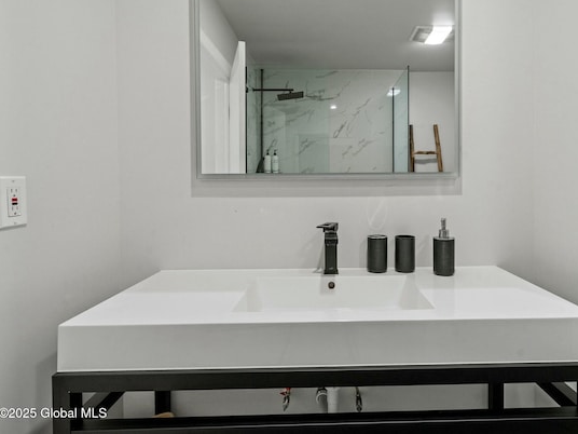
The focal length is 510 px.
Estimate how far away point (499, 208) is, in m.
1.71
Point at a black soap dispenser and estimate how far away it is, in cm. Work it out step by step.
Pixel: (443, 252)
Edge pixels: (443, 218), (443, 274)
Apparent size = 274 - 218 = 56 px
True size ~ 17.4 cm
Depth = focal length * true size / apparent size = 510 * 17.4 / 56 = 158.5 cm
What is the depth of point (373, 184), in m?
1.69
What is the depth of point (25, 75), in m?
1.23
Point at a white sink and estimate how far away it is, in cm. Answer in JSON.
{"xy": [325, 323], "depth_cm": 113.8}
